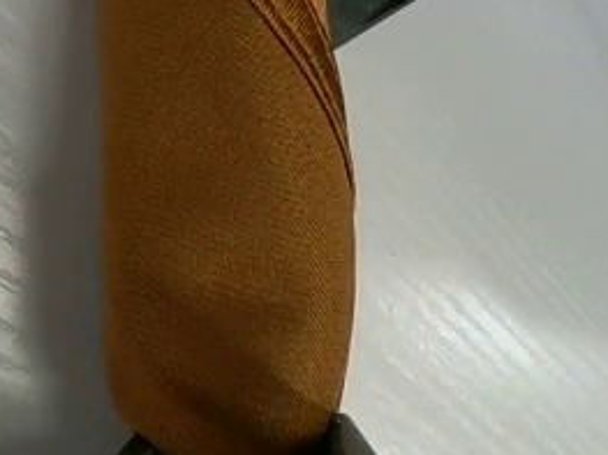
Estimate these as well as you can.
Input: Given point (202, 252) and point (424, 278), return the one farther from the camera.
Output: Point (424, 278)
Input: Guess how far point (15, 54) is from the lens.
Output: 13.4 centimetres
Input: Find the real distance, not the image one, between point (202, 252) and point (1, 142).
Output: 3.5 centimetres
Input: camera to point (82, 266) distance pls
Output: 14.1 centimetres
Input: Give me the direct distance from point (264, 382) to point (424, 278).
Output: 7.7 centimetres
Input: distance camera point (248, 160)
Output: 12.6 centimetres
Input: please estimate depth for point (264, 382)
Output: 12.6 centimetres
